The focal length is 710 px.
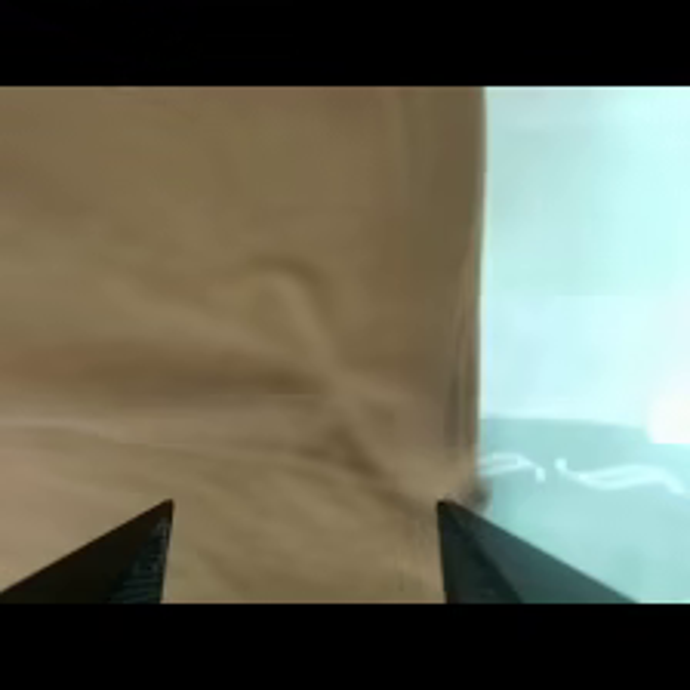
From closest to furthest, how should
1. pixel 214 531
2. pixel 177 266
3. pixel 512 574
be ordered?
1. pixel 512 574
2. pixel 177 266
3. pixel 214 531

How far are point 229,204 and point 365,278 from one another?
0.042 meters

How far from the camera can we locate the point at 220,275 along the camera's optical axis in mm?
208

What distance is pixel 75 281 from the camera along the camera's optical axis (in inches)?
8.88

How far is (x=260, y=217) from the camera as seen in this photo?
0.191m

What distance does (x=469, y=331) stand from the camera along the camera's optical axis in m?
0.196

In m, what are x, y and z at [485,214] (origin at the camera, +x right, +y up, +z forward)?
(0.045, 0.042, 0.173)

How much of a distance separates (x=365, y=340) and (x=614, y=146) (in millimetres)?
83

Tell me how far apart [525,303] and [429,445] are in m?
0.061

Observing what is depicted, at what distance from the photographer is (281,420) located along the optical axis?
0.788 feet

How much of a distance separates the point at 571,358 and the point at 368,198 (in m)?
0.071

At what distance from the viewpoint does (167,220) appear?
0.657 ft

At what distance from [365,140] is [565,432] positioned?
10.4 cm

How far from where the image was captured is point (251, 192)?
0.187 meters

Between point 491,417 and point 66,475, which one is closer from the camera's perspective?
point 491,417

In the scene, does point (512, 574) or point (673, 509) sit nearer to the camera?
point (512, 574)

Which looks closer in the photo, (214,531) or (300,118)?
(300,118)

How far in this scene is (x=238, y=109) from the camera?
0.567 feet

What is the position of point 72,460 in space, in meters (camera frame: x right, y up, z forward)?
(-0.093, -0.032, 0.290)

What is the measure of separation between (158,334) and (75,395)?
5.3 cm

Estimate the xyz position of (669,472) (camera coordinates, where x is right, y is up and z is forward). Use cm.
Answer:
(10.8, -2.6, 20.7)

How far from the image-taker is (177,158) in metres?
0.187

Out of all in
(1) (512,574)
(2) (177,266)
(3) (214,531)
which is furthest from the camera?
(3) (214,531)
